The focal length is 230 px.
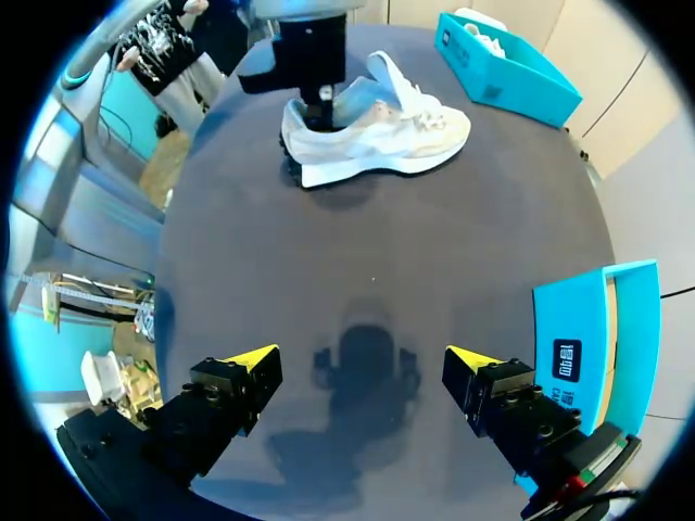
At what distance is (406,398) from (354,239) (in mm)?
221

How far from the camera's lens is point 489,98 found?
34.2cm

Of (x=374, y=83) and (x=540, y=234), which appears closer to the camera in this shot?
(x=374, y=83)

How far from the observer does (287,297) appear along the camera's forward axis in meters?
0.285

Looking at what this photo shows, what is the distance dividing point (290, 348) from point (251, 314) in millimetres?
72

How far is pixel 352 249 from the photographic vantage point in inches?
11.72

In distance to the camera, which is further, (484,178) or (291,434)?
(484,178)

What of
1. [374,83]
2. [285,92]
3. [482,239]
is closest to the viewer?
[374,83]

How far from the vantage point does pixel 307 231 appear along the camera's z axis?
304 millimetres

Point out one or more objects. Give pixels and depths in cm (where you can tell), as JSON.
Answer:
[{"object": "desk", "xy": [434, 249], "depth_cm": 29.5}, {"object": "shoebox", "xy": [510, 81]}]

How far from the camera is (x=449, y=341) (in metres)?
0.269

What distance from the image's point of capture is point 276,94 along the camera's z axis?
0.381 meters

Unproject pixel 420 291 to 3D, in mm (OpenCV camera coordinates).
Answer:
(73, 31, 284)

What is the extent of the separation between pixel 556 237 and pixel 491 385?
38.5cm

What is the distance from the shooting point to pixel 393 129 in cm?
23.6

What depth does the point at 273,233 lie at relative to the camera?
305 millimetres

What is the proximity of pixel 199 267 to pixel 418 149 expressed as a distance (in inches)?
14.71

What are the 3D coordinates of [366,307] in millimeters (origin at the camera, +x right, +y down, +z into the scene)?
(4, 51, 281)
